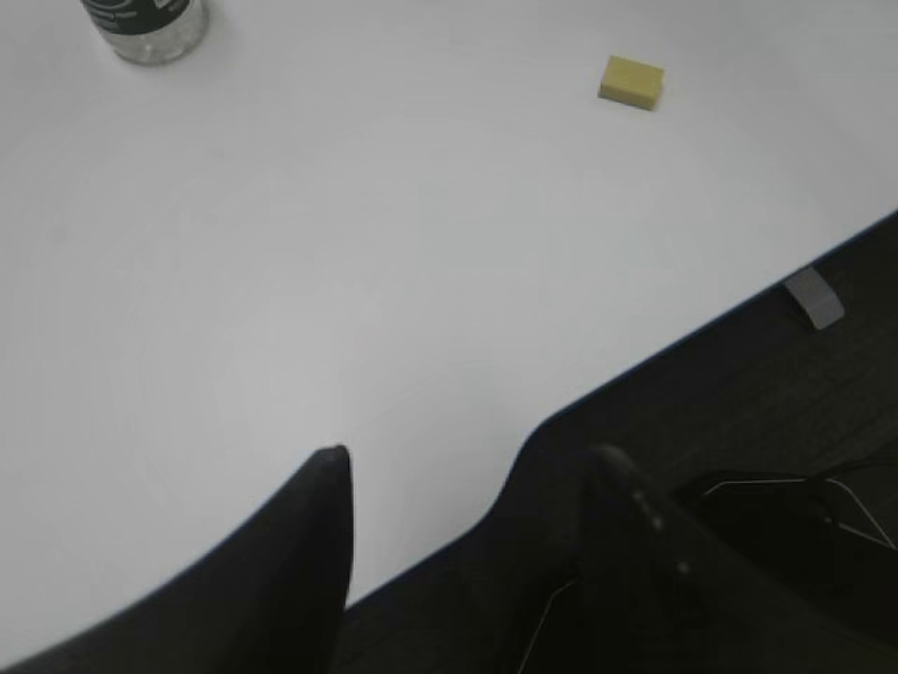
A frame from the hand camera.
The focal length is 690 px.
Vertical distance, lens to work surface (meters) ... 0.31
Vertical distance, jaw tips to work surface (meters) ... 0.19
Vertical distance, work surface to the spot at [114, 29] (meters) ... 0.03
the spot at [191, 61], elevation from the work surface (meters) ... 0.00
